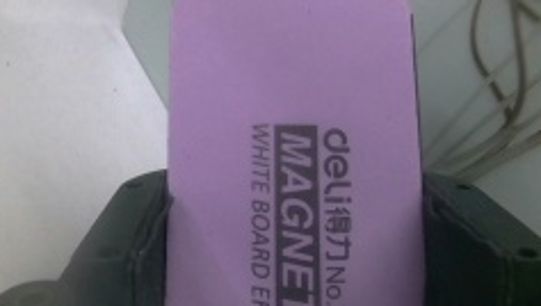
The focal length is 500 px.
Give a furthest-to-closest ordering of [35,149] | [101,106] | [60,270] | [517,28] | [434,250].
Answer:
[101,106] > [35,149] > [60,270] > [517,28] > [434,250]

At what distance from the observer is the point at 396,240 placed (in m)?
0.08

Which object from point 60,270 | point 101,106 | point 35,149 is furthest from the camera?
point 101,106

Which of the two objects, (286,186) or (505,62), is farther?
(505,62)

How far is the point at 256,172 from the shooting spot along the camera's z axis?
82mm

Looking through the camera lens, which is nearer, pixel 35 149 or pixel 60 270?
pixel 60 270

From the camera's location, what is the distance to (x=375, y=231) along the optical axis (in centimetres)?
8.2

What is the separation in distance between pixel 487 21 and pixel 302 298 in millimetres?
92

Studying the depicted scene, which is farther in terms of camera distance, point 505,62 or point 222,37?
point 505,62

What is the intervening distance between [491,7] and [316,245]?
86mm

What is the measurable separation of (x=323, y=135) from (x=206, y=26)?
0.03 m

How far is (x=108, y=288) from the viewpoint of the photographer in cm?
6.5

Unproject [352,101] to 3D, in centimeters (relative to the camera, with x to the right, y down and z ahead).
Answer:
(1.4, -0.9, 8.6)

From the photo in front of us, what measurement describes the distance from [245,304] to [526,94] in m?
0.09

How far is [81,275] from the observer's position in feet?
0.21

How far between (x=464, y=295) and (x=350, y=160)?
2.7 cm

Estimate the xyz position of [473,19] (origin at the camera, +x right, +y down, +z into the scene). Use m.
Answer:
(0.053, -0.034, 0.133)

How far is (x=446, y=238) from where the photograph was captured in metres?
0.08

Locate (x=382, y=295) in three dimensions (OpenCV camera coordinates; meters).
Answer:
(0.018, 0.023, 0.080)

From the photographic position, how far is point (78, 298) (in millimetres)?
65

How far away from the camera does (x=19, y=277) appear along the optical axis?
181 millimetres

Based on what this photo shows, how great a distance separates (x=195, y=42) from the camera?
3.41 inches
